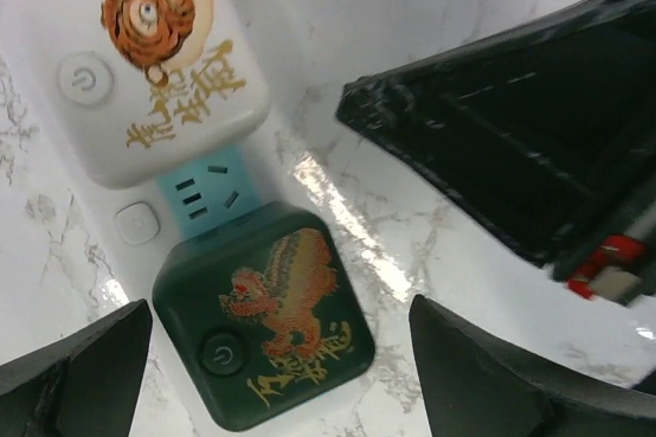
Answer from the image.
Going by the picture, should the socket at (210, 192) be shifted left or right to make it more off-centre?
left
Does the socket at (210, 192) appear somewhere other than left of the photo's centre?
no
